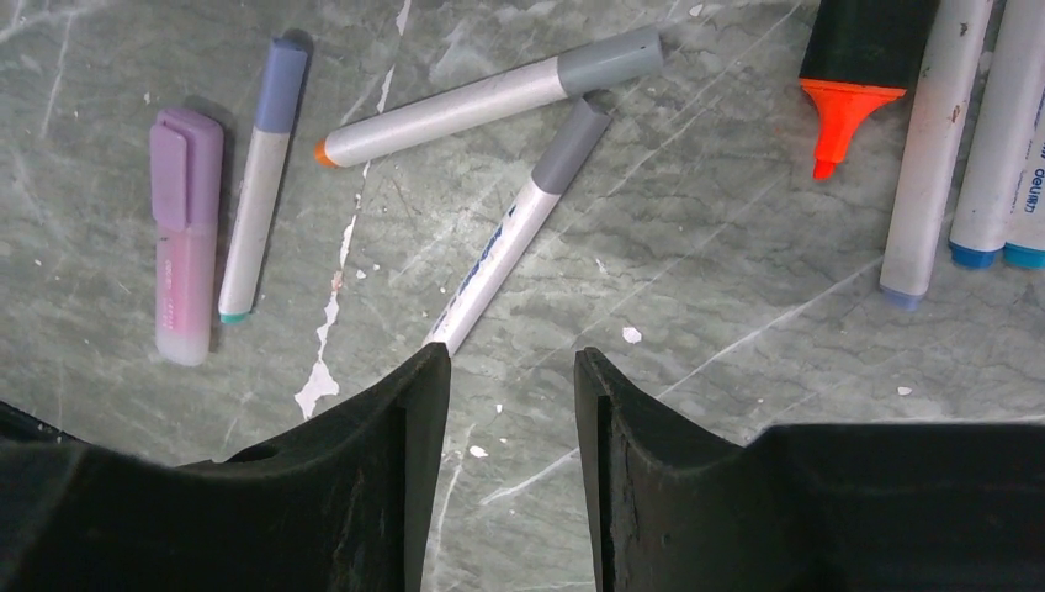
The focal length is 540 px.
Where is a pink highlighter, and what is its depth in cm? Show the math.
Position in the image: (186, 135)
Endpoints: (157, 236), (216, 236)
Size in the image = 216 - 157 = 59 px
Physical size ≈ 2.3 cm
Distance from the camera = focal length × physical size / size in the image = 540 × 2.3 / 59 = 21.1 cm
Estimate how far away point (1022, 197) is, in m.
0.147
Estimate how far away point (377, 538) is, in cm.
9.3
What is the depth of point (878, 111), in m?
0.155
